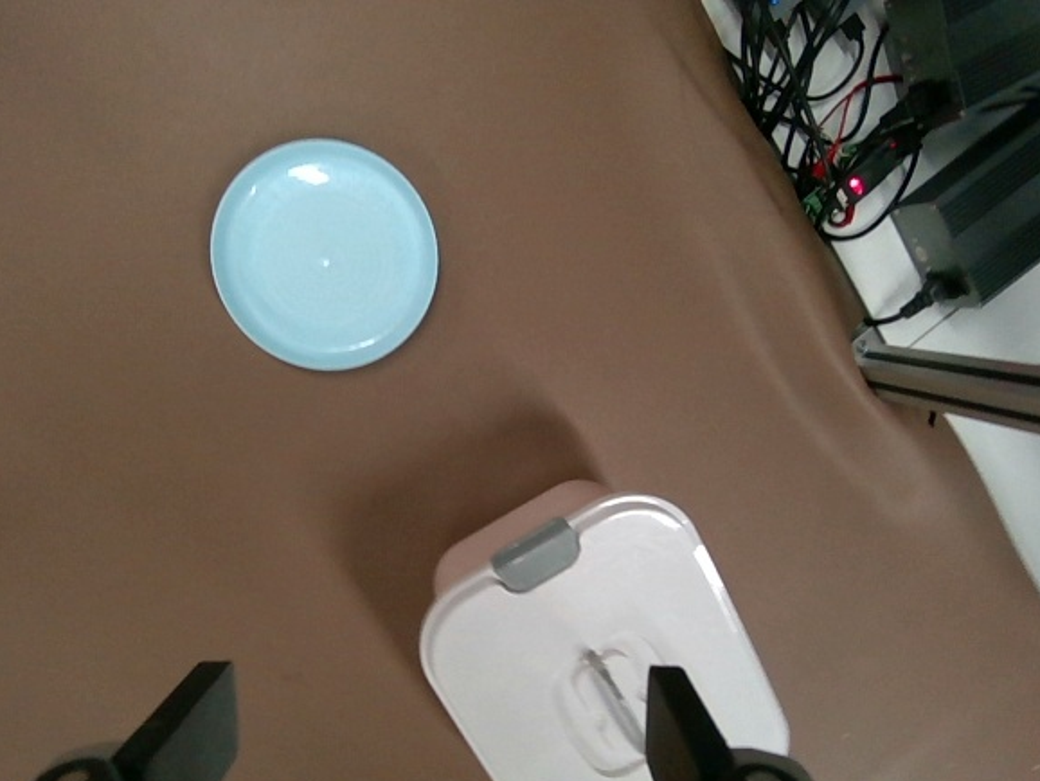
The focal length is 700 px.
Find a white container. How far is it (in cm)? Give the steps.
Location: (540, 643)
Edge pixels: (476, 754), (731, 605)
Size in the image = sqrt((731 - 476)^2 + (754 - 605)^2) = 295 px
True size ≈ 23.8 cm
Depth = focal length * true size / size in the image = 700 * 23.8 / 295 = 56.5 cm
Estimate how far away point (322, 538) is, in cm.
65.1
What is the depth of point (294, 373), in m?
0.614
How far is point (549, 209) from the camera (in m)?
0.622
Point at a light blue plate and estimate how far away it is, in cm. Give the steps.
Location: (324, 251)
Edge pixels: (323, 141), (323, 369)
Size in the image = 369 - 141 = 228 px
True size ≈ 18.6 cm
Depth = focal length * true size / size in the image = 700 * 18.6 / 228 = 57.1 cm
